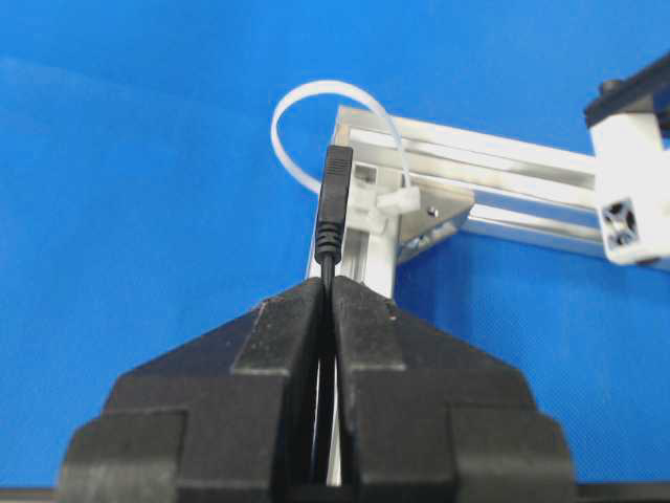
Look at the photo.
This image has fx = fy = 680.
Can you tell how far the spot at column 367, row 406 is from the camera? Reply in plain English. The camera is separated from the spot at column 367, row 406 by 8.3 centimetres.
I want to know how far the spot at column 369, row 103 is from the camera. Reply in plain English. From where the picture was taken, the spot at column 369, row 103 is about 20.5 centimetres away.
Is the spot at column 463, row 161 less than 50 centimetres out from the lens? yes
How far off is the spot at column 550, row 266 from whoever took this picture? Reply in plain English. Measured from the camera, the spot at column 550, row 266 is 28.5 centimetres away.
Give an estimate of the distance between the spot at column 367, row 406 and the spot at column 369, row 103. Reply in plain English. The direct distance between the spot at column 367, row 406 and the spot at column 369, row 103 works out to 13.8 centimetres.
